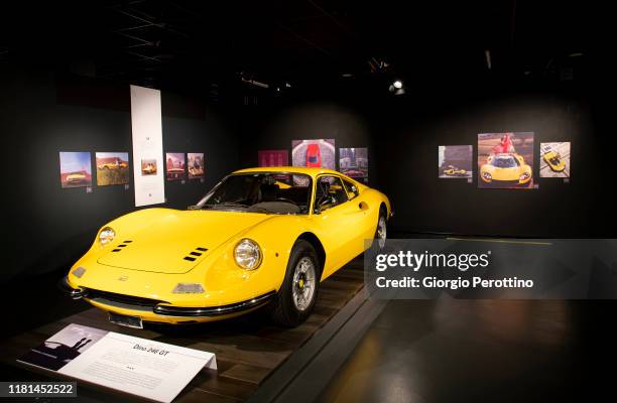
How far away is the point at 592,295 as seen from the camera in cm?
429

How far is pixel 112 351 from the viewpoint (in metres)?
2.63

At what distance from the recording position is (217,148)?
878 cm

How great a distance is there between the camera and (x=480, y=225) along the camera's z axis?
7.49 meters

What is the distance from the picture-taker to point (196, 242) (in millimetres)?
3084

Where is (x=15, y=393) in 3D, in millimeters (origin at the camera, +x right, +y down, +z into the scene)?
(-1775, 1164, 2469)

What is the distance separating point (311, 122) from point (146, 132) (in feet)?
10.8

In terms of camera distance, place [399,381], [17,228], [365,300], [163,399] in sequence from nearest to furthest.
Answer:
[163,399] < [399,381] < [365,300] < [17,228]

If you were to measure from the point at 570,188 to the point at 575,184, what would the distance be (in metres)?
0.10

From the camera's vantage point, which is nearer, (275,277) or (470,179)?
(275,277)

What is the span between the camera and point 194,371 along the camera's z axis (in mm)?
2402

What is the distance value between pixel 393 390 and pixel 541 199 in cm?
582

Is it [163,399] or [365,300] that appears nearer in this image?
[163,399]

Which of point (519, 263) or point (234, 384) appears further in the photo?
point (519, 263)

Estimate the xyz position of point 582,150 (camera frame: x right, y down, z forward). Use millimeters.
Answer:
(4530, -843, 6742)

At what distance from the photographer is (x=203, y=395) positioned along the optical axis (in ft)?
8.04

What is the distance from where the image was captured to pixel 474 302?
13.5ft

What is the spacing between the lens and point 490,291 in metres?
4.48

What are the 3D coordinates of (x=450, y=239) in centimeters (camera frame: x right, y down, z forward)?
(248, 66, 714)

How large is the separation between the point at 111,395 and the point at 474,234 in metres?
6.63

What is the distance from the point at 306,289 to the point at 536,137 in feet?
18.1

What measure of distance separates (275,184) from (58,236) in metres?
3.34

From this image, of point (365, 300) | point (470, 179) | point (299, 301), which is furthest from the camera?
point (470, 179)
